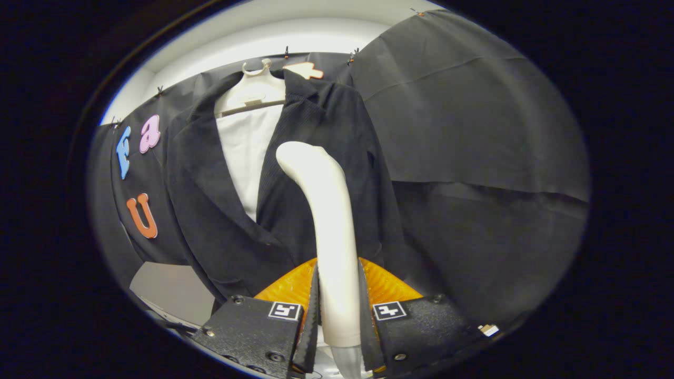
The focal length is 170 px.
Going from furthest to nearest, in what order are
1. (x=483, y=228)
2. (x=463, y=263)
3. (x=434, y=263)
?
(x=434, y=263)
(x=463, y=263)
(x=483, y=228)

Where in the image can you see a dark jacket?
[210,210]

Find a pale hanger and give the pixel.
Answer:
(247, 95)

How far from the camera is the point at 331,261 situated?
11.2cm

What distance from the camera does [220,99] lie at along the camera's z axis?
0.206 metres

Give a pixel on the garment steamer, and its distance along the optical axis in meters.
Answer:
[332, 231], 0.122 meters

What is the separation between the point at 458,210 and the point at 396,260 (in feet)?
0.849

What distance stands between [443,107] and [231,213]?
1.881ft

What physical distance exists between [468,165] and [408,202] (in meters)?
0.289

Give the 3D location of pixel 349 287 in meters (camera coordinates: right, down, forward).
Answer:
(0.006, 0.076, 0.101)

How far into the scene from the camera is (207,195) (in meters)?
0.175

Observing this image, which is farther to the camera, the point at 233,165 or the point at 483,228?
the point at 483,228

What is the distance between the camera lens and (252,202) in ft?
0.749

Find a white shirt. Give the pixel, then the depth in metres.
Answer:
[245,152], 0.227 metres

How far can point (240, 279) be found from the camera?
217mm

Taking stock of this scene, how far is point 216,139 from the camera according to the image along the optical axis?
20.1 centimetres

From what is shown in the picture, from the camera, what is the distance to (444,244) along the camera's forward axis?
476 mm

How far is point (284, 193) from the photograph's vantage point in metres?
0.241

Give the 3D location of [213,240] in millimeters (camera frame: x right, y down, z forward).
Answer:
(-206, 88, 203)

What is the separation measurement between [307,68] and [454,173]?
0.916 m

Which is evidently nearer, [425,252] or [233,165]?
[233,165]
